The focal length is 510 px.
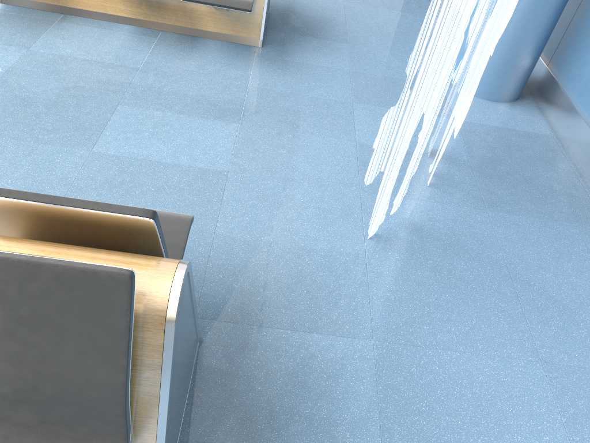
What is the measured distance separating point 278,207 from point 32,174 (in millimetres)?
1229

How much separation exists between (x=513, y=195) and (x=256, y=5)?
2.33 metres

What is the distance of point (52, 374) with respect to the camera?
3.72 feet

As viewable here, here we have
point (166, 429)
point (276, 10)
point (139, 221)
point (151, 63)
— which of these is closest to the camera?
point (139, 221)

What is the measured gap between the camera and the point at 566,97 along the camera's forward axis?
3648 millimetres

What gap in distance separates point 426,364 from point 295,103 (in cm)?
201

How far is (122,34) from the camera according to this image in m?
3.78

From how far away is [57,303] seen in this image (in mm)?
1072

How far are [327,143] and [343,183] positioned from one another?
391 millimetres

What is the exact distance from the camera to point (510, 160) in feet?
11.0

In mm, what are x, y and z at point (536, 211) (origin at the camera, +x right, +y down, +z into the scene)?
(1408, -59, 2976)

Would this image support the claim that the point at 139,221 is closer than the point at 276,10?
Yes

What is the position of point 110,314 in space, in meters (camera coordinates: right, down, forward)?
(-0.39, 0.20, 1.08)

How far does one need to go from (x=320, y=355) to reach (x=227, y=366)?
1.21 feet

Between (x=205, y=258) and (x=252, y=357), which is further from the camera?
(x=205, y=258)

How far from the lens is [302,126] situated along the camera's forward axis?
325cm

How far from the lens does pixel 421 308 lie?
7.54 feet

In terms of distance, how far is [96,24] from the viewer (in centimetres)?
383

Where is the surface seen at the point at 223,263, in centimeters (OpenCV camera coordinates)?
(-32, 19, 231)

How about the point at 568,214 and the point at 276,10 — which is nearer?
the point at 568,214

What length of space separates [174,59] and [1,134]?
1.34 m

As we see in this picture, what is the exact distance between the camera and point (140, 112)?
3.08 meters

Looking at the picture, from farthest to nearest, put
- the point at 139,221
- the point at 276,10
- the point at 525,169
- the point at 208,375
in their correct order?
the point at 276,10, the point at 525,169, the point at 208,375, the point at 139,221
